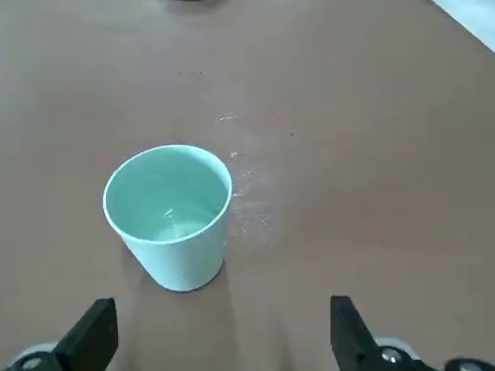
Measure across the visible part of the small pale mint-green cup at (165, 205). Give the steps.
True size: about 9.3 cm
Edges: (157, 282), (172, 145)
Size in the image = sqrt((172 - 157)^2 + (282 - 145)^2) = 138 px
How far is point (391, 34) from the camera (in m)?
0.518
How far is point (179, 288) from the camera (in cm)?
25.3
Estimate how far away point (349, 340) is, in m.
0.113
